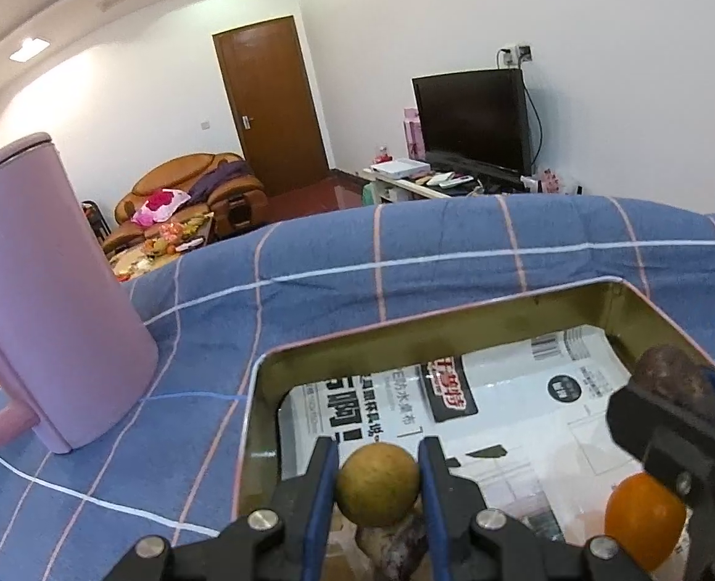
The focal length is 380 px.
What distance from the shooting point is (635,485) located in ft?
0.302

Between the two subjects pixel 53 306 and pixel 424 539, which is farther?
pixel 53 306

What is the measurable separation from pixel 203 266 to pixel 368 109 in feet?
9.695

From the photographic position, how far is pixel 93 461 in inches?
7.62

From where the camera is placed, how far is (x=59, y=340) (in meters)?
0.194

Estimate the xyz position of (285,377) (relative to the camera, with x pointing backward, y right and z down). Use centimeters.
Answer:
(-18.3, -3.6, 4.3)

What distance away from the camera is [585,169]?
46.59 inches

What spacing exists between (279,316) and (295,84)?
421.2cm

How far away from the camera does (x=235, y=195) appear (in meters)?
2.944

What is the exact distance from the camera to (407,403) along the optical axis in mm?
182

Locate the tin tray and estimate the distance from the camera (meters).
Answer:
(660, 325), 0.141 meters

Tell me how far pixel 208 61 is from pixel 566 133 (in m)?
3.624

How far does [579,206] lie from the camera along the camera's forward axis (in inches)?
9.03

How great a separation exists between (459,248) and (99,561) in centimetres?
28.3

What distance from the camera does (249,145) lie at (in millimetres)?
3779

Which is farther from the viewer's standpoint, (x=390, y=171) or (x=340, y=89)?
(x=340, y=89)

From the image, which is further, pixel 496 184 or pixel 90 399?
pixel 496 184

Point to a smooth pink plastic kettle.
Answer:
(27, 295)

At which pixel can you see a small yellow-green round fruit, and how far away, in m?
(377,482), 0.094 m

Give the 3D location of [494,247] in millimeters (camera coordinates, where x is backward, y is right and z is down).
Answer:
(-231, 87, -30)
